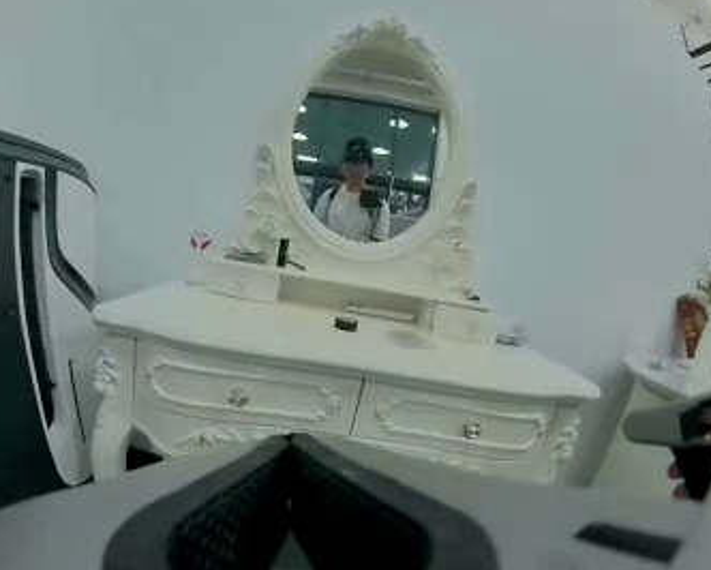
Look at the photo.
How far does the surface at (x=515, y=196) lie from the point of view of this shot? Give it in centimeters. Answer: Approximately 95.0 cm
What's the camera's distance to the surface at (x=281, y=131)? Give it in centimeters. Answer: Approximately 81.9 cm
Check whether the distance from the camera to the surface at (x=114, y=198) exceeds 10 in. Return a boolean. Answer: True
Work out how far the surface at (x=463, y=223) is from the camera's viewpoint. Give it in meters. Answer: Approximately 0.922 m
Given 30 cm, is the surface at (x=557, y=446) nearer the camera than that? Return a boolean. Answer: False
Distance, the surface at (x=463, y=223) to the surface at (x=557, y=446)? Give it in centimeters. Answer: Approximately 60.0 cm
